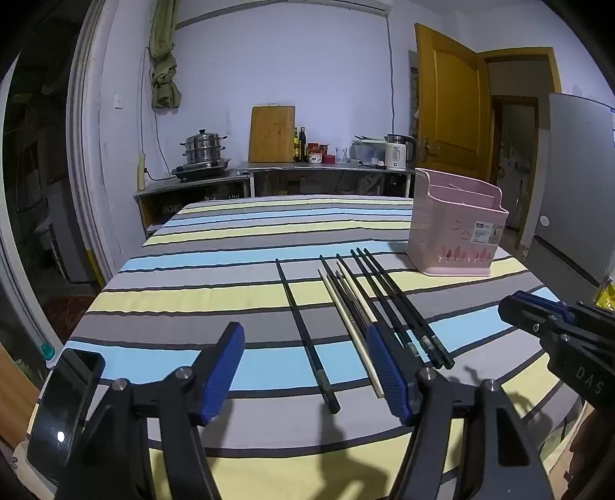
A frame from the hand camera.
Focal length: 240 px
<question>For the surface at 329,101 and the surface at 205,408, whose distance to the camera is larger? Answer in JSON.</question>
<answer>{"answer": "surface at 329,101"}</answer>
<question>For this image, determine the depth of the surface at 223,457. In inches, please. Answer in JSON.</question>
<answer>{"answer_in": 4.4}</answer>
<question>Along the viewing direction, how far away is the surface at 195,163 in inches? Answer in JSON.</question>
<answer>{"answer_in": 49.5}</answer>
